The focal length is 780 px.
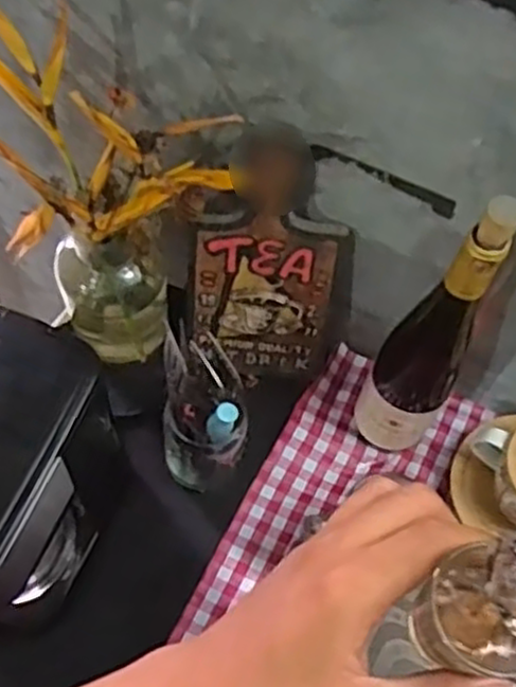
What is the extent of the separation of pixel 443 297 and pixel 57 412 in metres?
0.293

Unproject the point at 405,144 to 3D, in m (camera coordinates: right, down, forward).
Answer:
(0.107, -0.145, 0.580)

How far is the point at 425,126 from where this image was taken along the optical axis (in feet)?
1.836

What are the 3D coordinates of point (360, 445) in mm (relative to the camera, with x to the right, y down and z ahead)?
(103, 103, 785)

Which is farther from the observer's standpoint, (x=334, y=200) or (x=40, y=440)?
(x=334, y=200)

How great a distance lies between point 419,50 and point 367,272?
24.5 cm

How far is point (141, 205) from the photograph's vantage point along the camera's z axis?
62.1cm

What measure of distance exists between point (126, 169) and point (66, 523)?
312mm

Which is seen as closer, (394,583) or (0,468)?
(394,583)

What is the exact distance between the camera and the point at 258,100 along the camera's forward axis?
613 mm

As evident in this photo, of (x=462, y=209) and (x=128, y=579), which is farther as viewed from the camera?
(x=128, y=579)

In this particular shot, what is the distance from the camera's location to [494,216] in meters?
0.494

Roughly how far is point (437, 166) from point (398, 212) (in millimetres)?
68

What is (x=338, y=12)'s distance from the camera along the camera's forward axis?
20.39 inches

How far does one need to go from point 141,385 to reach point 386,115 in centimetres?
39.0

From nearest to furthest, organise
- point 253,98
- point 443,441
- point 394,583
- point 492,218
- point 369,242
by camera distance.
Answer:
point 394,583 < point 492,218 < point 253,98 < point 369,242 < point 443,441

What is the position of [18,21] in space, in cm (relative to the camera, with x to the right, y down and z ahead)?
(-20.3, -27.2, 66.1)

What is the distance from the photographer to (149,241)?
2.168 feet

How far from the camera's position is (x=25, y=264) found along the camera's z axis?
1.058 meters

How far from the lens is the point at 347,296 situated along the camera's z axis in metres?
0.749

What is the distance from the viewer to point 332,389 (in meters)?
0.810

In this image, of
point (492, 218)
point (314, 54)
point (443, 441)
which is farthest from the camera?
point (443, 441)

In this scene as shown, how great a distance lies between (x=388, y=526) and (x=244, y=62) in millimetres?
400
